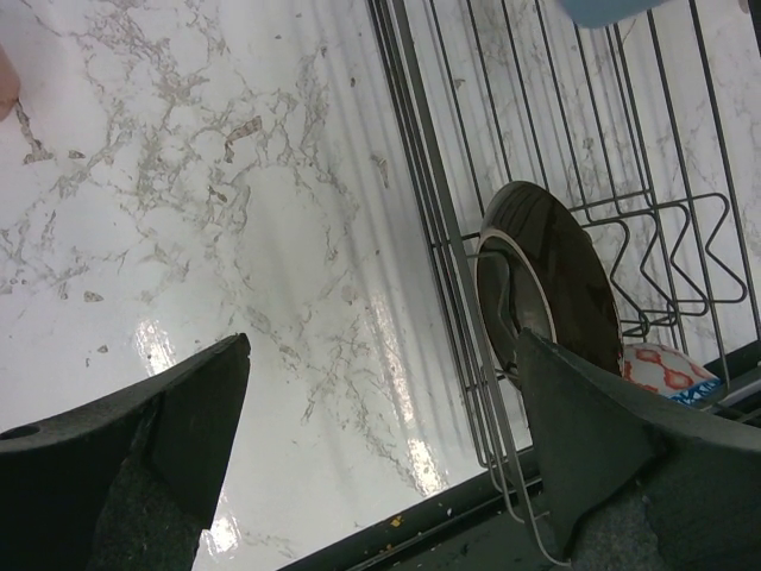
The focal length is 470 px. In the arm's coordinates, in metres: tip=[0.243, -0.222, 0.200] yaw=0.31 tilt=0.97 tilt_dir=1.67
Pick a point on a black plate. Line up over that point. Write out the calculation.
Black plate: pixel (542, 282)
Going straight down, the gripper lands at: (309, 330)
Gap right in the image ≈ 0.102 m
Gap up in the image ≈ 0.026 m
Image right, in the arm's axes = (cos(yaw), sin(yaw)) = (cos(0.31), sin(0.31)) = (0.952, 0.305)
Image up, in the arm's axes = (-sin(yaw), cos(yaw)) = (-0.305, 0.952)
Move = gap right * image right + gap up * image up = 0.102 * (0.952, 0.305) + 0.026 * (-0.305, 0.952) = (0.089, 0.056) m
Target = tip + move = (0.243, -0.222) + (0.089, 0.056) = (0.332, -0.166) m
Length of the move = sqrt(0.089^2 + 0.056^2) = 0.105 m
Already lined up (within 0.02 m)? 0.105 >= 0.02, so no
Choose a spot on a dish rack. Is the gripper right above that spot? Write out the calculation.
Dish rack: pixel (521, 94)
Going straight down, the gripper lands at: (309, 330)
Gap right in the image ≈ 0.171 m
Gap up in the image ≈ 0.191 m
Image right, in the arm's axes = (cos(yaw), sin(yaw)) = (cos(0.31), sin(0.31)) = (0.952, 0.305)
Image up, in the arm's axes = (-sin(yaw), cos(yaw)) = (-0.305, 0.952)
Move = gap right * image right + gap up * image up = 0.171 * (0.952, 0.305) + 0.191 * (-0.305, 0.952) = (0.105, 0.234) m
Target = tip + move = (0.243, -0.222) + (0.105, 0.234) = (0.348, 0.012) m
Length of the move = sqrt(0.105^2 + 0.234^2) = 0.256 m
Lined up (within 0.02 m)? 0.256 >= 0.02, so no
